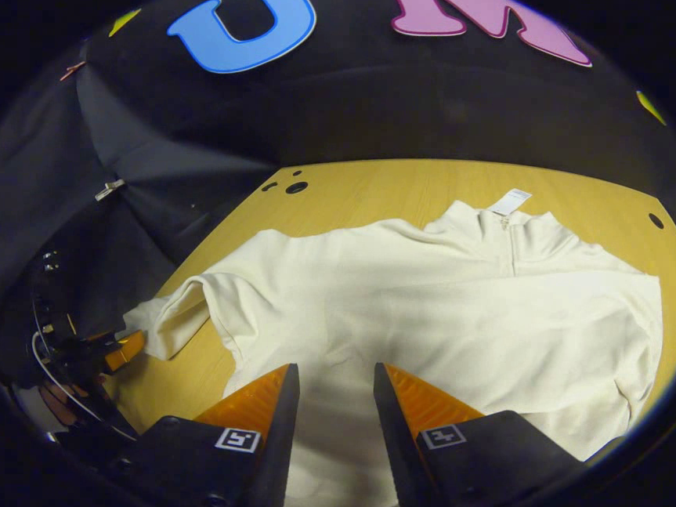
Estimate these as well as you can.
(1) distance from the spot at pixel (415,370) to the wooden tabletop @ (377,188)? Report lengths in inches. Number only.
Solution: 15.1
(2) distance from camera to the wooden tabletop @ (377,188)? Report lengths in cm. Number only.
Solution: 47.5
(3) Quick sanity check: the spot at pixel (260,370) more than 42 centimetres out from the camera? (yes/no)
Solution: No
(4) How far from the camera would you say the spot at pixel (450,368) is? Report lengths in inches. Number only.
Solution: 7.3
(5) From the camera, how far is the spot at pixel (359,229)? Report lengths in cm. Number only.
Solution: 37.6
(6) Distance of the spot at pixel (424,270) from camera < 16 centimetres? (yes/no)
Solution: No
